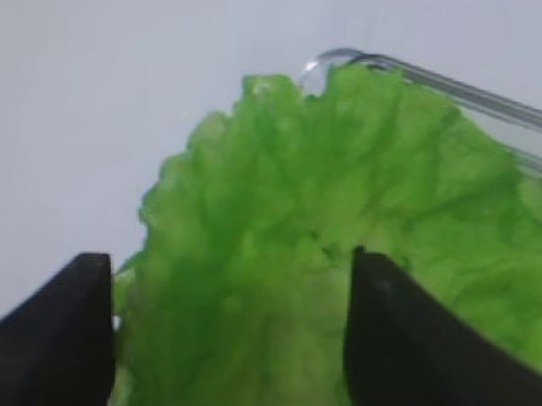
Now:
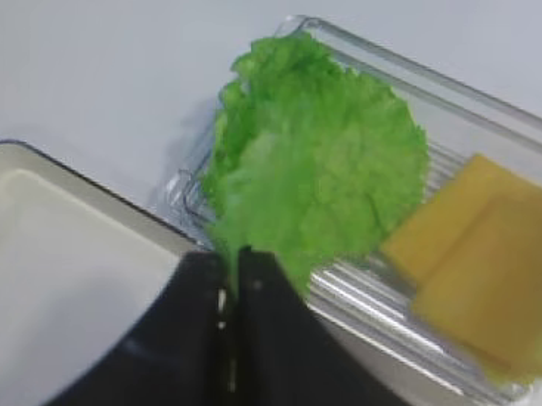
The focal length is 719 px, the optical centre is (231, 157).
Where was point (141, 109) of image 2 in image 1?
[102, 243]
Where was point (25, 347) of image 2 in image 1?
out of view
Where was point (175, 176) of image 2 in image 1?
hidden
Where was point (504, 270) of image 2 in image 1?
out of view
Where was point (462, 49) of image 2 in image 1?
out of view
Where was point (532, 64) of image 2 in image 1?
out of view
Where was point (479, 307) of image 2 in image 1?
out of view
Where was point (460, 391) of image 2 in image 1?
out of view
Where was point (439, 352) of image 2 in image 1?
out of view
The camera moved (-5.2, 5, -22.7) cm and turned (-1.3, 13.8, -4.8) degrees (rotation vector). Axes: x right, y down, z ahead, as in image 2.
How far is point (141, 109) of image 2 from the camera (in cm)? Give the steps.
Same point in image 1: (102, 243)
Lens distortion: small
Without the rotation = (102, 243) rotated by (1.3, -13.8, 4.8) degrees = (-95, 213)
Parallax in x = -95 - 141 = -236 px
Pixels from centre = -95 - 231 = -326 px
Depth = (focal length · move right - pixels from centre · move ahead) / parallax = (719 · (-5.2) - (-326) · (-22.7)) / (-236) = (-3738.8 - 7400.2) / (-236) = -11139 / (-236) = 47.2 cm
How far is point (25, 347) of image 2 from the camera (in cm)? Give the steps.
Same point in image 1: out of view, so can't triangulate
Depth ≈ 42.2 cm
